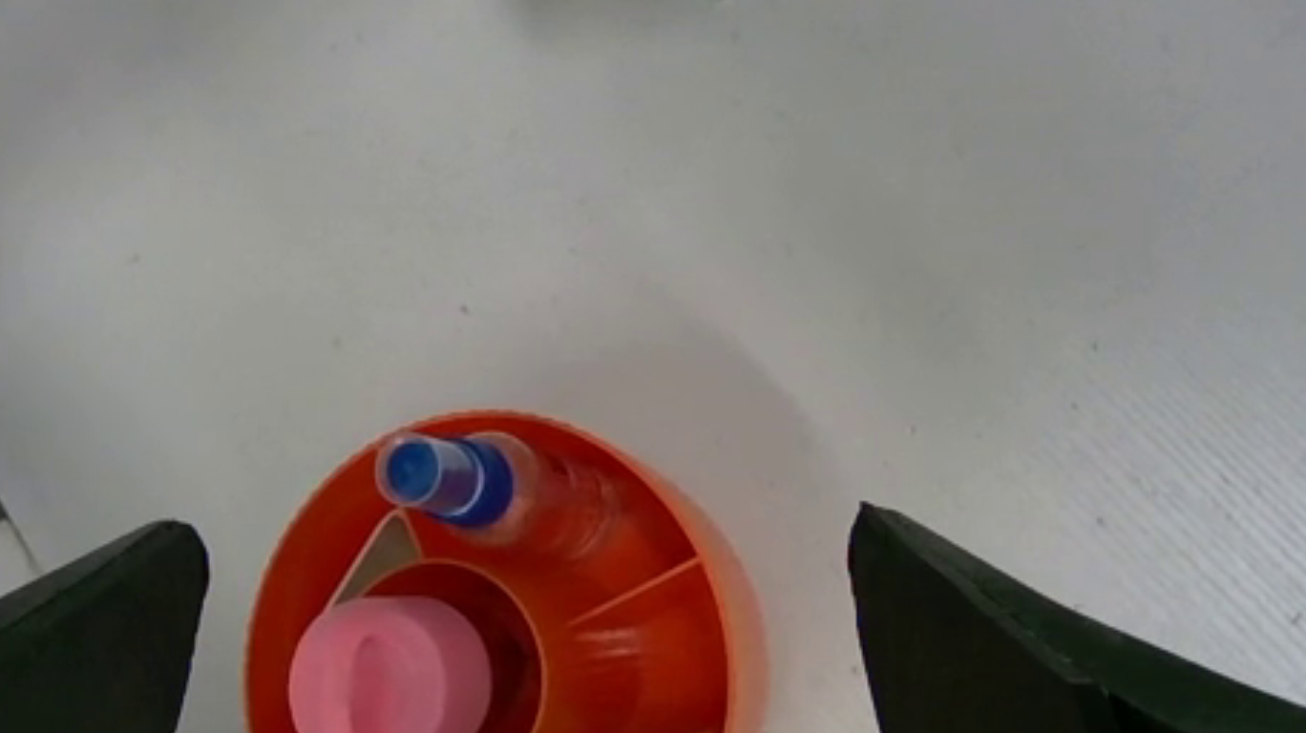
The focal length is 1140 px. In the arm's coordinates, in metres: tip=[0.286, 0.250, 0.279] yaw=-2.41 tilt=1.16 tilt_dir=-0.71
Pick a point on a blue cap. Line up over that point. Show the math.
Blue cap: at (453, 479)
Where the gripper would land: (739, 619)
Error right in the picture ≈ -0.055 m
Error up in the picture ≈ 0.030 m
Picture right, in the arm's axes = (cos(yaw), sin(yaw)) = (cos(-2.41), sin(-2.41)) = (-0.744, -0.668)
Picture up, in the arm's axes = (-sin(yaw), cos(yaw)) = (0.668, -0.744)
Move = error right * picture right + error up * picture up = -0.055 * (-0.744, -0.668) + 0.030 * (0.668, -0.744) = (0.061, 0.014) m
Goal = tip + move = (0.286, 0.250) + (0.061, 0.014) = (0.347, 0.264) m
Distance to move = sqrt(0.061^2 + 0.014^2) = 0.063 m
Already lined up (within 0.02 m)? 0.063 >= 0.02, so no
